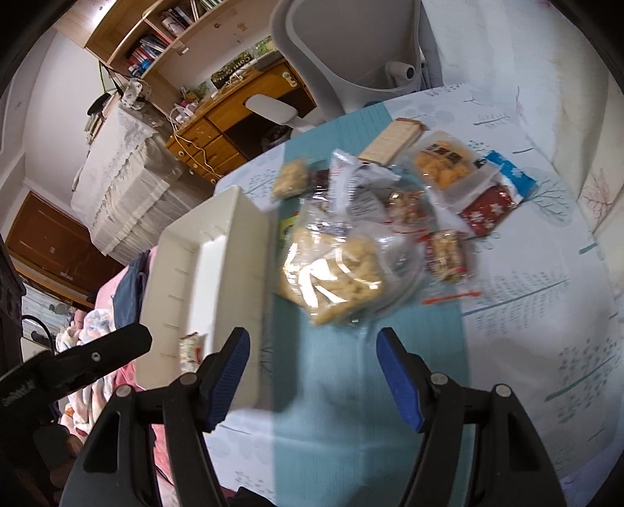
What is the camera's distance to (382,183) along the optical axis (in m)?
0.256

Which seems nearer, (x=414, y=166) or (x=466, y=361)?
(x=466, y=361)

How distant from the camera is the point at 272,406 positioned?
261 millimetres

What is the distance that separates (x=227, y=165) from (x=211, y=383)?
1.428m

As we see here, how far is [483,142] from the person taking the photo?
0.821ft

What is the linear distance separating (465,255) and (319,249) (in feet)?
0.528

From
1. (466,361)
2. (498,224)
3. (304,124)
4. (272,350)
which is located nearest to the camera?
(466,361)

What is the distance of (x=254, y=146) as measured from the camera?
1323mm

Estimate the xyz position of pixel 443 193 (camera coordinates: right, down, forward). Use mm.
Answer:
(145, -83, 228)

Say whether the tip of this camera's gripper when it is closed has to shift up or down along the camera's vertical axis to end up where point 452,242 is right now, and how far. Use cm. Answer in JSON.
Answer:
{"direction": "up", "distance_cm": 6.2}

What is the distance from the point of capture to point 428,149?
0.807ft

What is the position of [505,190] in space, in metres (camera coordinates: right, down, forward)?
(0.230, -0.094, 0.205)

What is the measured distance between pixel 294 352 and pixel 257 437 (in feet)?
0.437

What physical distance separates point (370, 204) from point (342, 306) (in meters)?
0.121

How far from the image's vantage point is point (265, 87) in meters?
0.848

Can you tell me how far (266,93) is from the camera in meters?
0.879

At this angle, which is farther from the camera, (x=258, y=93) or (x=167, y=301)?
(x=258, y=93)

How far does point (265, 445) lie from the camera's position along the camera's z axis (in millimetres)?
241

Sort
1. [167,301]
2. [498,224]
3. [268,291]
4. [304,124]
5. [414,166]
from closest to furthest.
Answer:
[498,224] → [414,166] → [268,291] → [167,301] → [304,124]

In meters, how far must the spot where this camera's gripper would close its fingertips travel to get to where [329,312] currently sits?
0.101

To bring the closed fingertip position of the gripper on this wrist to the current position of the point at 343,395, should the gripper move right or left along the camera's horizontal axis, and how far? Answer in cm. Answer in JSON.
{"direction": "right", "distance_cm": 3.1}

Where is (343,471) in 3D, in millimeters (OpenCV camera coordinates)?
(33, 222, 190)

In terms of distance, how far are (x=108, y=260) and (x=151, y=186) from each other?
2.188 m

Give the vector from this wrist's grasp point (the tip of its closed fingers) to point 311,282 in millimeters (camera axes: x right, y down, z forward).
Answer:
(-3, -22, 113)

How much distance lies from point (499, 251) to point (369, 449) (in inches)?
9.92

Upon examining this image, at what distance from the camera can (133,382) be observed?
581 mm

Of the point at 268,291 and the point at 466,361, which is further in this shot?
the point at 268,291
